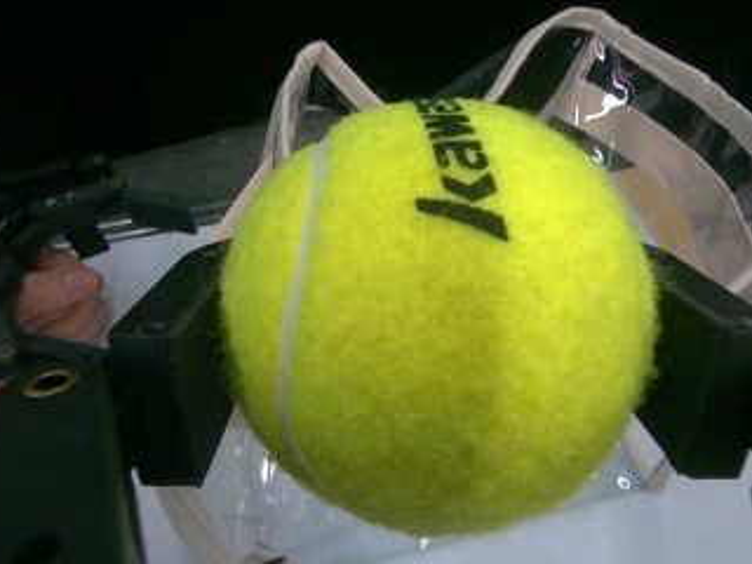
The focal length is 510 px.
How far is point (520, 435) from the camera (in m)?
0.065
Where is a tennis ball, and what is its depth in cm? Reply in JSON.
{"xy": [438, 283], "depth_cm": 6.2}
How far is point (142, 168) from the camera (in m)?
1.157
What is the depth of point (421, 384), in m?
0.063
